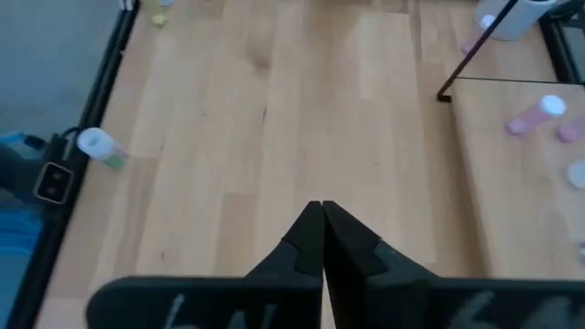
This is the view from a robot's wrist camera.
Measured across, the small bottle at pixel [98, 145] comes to 3.1 centimeters.
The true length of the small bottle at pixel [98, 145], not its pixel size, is 6.3 centimeters.
